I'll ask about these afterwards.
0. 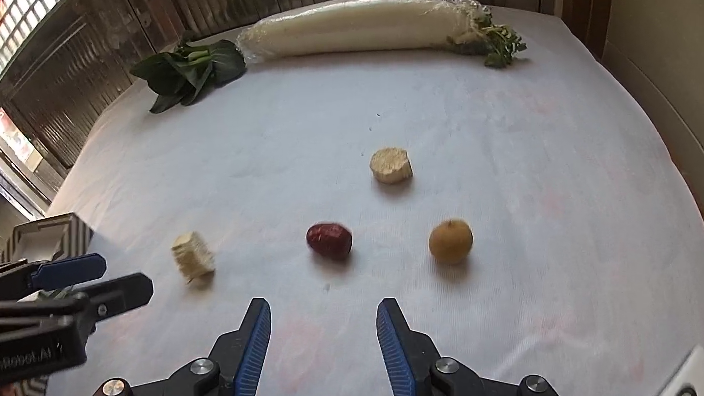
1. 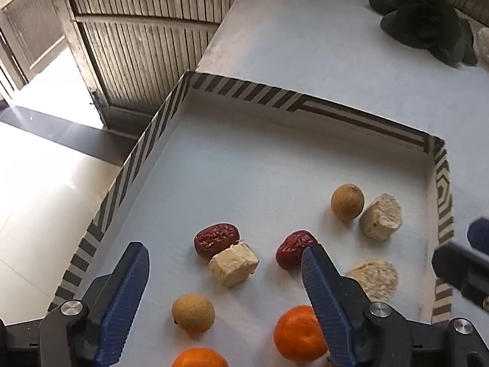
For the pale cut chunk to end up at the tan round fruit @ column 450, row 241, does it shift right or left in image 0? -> Right.
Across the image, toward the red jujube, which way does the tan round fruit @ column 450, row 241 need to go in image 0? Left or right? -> Left.
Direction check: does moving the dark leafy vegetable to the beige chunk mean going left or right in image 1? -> Left.
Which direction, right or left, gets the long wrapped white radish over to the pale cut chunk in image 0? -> Left.
